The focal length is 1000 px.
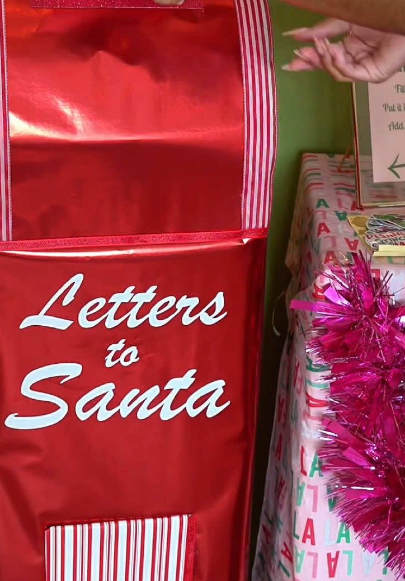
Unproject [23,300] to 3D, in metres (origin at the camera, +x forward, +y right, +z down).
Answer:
(1.15, -0.21, 0.01)

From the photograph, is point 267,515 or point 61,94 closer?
point 61,94

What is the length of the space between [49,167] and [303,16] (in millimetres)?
635

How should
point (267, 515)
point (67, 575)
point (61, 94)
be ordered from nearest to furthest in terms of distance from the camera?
point (61, 94) < point (67, 575) < point (267, 515)

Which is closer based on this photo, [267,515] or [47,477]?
[47,477]

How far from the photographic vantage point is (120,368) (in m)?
1.21

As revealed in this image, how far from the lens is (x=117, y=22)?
1117 mm

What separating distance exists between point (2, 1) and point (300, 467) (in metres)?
0.67

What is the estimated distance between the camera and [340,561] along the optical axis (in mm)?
1302

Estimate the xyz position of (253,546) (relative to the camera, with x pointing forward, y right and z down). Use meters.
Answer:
(1.90, 0.10, 0.48)

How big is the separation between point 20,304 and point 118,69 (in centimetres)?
29

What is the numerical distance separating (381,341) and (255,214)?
8.2 inches

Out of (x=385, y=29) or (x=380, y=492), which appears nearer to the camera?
(x=385, y=29)

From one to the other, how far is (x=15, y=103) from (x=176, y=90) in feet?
0.59

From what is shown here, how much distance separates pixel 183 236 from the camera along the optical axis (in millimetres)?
1164

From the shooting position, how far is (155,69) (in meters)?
1.11

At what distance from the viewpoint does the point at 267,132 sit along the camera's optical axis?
45.1 inches

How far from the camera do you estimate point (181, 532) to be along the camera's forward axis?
132 cm

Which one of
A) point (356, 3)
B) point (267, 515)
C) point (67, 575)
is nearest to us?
point (356, 3)

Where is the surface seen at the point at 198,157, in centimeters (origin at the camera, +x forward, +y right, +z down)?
(113, 0, -15)

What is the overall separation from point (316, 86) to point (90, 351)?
65 centimetres

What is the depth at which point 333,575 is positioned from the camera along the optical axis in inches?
51.4

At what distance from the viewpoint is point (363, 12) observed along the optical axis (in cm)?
92
